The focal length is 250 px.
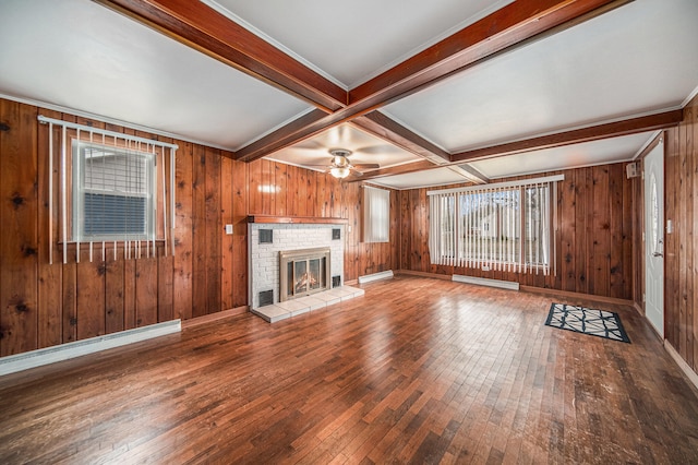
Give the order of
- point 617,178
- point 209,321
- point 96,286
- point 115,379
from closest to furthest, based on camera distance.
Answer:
1. point 115,379
2. point 96,286
3. point 209,321
4. point 617,178

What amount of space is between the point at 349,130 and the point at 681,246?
3.41m

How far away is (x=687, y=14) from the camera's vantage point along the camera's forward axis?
1331 mm

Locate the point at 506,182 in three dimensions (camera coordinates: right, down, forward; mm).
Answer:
(3272, -1030, 5227)

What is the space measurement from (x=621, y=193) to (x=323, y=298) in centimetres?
535

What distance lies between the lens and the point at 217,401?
6.32 ft

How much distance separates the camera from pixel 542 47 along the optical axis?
61.4 inches

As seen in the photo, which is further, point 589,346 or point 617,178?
point 617,178

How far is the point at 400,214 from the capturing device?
7.18m

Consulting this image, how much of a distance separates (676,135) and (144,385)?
213 inches

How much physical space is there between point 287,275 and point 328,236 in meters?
1.19

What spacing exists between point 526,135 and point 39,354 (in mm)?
5676

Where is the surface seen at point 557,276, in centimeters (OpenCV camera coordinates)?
(401, 85, 483)

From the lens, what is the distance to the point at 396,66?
1749mm

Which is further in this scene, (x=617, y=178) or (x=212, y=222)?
(x=617, y=178)

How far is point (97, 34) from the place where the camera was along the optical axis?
4.87 ft

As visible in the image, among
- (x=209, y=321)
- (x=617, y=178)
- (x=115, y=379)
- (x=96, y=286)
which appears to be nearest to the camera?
(x=115, y=379)

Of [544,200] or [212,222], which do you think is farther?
[544,200]

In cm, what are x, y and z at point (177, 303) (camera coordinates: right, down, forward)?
(-223, 93, 327)

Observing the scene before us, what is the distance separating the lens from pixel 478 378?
86.7 inches

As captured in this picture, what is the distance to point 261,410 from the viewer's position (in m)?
1.82

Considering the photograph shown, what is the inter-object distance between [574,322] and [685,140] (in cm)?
236

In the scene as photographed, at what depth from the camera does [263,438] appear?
1584 millimetres
